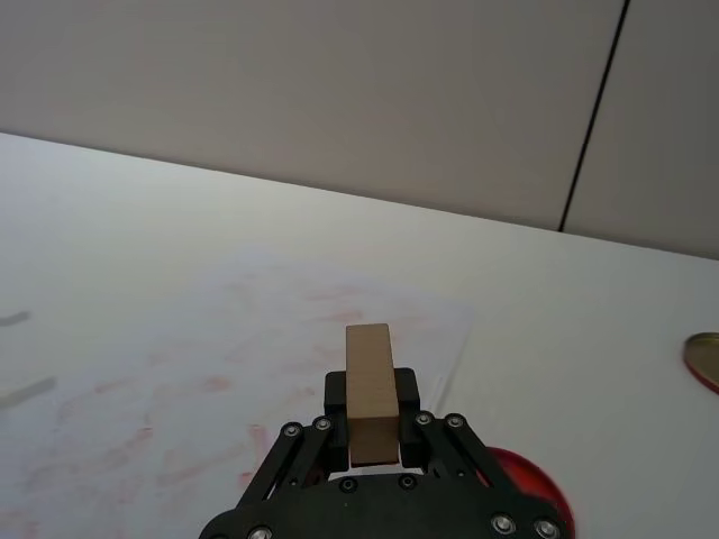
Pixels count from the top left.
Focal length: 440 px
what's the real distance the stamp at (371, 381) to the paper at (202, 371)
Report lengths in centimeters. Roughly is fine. 16 cm
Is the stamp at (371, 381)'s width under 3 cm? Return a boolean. true
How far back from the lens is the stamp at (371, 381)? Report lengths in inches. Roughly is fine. 6 in
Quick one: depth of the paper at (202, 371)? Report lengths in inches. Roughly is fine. 11 in
